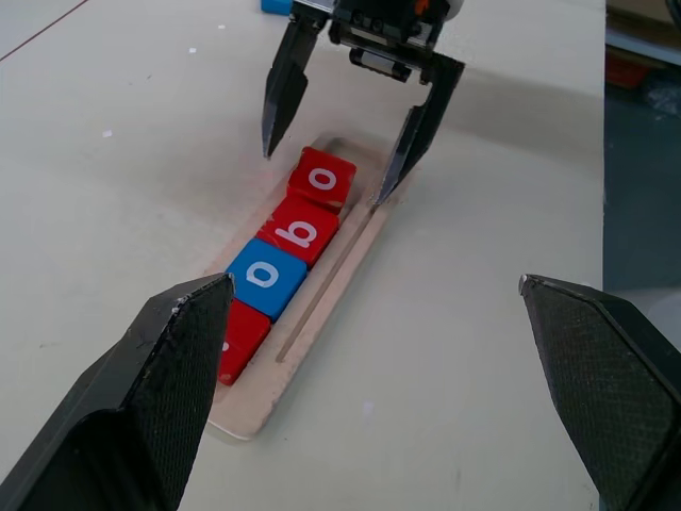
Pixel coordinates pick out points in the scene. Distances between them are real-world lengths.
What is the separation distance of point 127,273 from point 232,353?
0.228 ft

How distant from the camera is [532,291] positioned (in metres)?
0.099

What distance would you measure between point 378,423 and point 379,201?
0.358 ft

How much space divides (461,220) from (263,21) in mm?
216

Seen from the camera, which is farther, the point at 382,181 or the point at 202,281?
the point at 382,181

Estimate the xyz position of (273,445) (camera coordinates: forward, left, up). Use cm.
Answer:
(16.2, 2.5, -7.3)

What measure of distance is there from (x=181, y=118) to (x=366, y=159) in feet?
0.375

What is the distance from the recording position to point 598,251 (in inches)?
8.97

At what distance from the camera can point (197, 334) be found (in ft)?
0.262

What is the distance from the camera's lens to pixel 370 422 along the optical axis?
170mm

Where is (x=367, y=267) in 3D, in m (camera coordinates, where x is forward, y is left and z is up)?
(0.209, -0.014, -0.005)

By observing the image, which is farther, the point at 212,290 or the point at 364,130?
the point at 364,130

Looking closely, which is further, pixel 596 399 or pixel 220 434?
pixel 220 434

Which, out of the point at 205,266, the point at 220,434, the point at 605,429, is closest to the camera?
the point at 605,429

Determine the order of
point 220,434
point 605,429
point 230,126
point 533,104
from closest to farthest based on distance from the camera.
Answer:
1. point 605,429
2. point 220,434
3. point 230,126
4. point 533,104

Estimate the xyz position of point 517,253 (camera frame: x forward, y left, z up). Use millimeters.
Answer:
(221, -94, 1)

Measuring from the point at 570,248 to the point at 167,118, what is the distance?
0.243 m

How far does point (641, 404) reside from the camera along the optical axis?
2.49 inches

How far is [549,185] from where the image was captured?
0.823 ft

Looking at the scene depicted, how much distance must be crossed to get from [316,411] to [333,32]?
0.180m

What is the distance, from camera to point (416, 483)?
0.522ft

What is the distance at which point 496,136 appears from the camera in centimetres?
26.9

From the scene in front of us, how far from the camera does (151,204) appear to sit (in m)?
0.219
